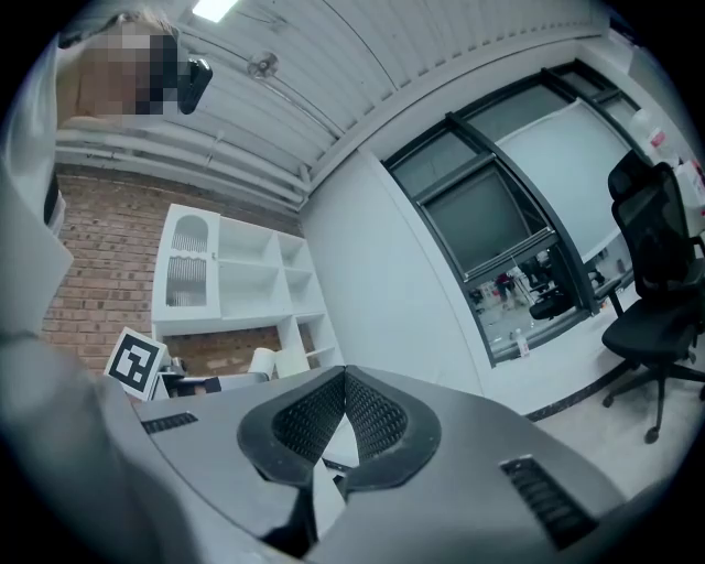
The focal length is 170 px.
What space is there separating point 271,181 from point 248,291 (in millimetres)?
1169

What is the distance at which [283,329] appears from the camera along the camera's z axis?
97.8 cm

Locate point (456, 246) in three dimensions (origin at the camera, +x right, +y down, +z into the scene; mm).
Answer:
(842, -290, 1200)

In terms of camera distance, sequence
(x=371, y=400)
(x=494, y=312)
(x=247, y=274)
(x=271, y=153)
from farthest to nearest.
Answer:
(x=271, y=153) > (x=494, y=312) > (x=247, y=274) > (x=371, y=400)

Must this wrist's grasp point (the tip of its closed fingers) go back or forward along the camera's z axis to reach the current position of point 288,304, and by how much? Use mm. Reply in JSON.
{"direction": "forward", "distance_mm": 843}

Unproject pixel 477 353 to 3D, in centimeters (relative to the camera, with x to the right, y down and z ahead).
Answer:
(74.9, 42.3, 81.3)

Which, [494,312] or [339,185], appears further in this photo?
[339,185]

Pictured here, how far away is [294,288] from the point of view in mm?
1287

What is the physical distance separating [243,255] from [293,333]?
2.222 ft

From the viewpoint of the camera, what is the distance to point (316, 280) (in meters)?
1.220

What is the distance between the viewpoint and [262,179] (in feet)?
4.024

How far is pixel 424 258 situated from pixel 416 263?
64 mm

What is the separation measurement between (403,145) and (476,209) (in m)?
1.009

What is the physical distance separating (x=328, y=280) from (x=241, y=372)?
101.5cm

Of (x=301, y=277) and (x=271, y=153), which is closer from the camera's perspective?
(x=301, y=277)

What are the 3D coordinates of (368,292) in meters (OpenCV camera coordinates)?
(0.129, 0.081, 1.291)

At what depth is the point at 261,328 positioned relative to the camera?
1012 mm

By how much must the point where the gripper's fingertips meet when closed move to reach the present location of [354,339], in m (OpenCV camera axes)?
(0.025, 0.427, 1.235)

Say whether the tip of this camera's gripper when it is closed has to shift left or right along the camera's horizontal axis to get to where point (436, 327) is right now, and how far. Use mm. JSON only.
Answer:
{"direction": "right", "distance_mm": 552}

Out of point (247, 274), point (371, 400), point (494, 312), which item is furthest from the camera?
point (494, 312)

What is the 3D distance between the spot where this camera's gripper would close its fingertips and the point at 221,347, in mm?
1048

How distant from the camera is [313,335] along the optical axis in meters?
1.193

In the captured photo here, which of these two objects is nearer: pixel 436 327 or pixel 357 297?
pixel 436 327

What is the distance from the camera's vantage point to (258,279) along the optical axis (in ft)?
3.348

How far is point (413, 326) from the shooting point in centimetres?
107.2

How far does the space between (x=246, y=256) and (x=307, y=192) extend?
2.941 feet

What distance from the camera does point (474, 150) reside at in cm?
110.8
